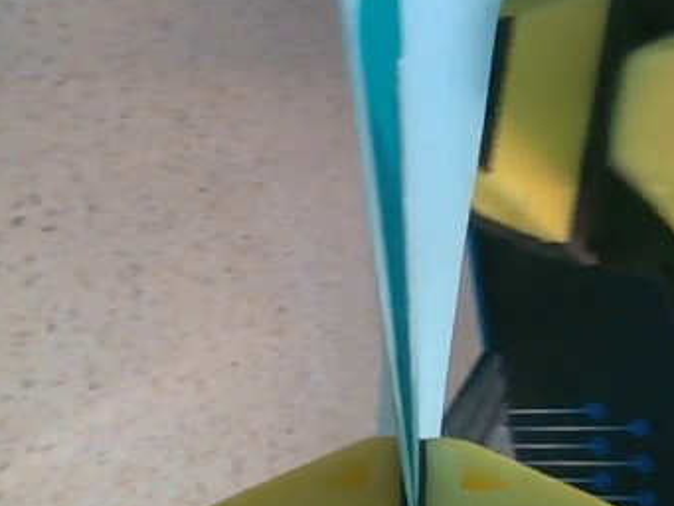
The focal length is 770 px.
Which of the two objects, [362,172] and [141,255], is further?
[362,172]

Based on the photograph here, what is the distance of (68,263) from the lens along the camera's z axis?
257 mm

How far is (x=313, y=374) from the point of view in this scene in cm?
40.5

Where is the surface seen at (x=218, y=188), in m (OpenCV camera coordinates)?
(-0.051, -0.028, 0.338)

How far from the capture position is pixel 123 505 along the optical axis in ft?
0.90

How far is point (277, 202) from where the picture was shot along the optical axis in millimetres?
384

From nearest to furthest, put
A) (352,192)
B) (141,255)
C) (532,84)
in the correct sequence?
(532,84) < (141,255) < (352,192)

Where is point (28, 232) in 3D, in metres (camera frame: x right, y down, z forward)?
(-0.094, -0.007, 0.243)

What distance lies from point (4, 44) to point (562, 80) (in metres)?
0.17

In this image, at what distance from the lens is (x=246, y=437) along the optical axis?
0.34 metres

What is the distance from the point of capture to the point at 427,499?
7.5cm

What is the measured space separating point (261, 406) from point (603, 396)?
0.45 m

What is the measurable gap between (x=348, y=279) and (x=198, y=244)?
147 mm

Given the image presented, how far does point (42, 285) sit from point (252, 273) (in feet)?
0.40

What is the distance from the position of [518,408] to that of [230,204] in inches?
19.25

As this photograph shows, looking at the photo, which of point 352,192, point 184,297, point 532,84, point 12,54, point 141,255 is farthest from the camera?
point 352,192

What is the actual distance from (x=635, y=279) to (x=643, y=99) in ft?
2.01

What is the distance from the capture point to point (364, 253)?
47.7cm

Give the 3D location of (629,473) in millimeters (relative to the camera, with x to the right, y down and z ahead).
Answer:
(274, 206, 711)

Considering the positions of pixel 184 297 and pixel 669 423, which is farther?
pixel 669 423

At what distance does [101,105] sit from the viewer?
0.27 meters

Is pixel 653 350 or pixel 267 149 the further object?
pixel 653 350

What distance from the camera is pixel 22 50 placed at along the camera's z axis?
0.24 m
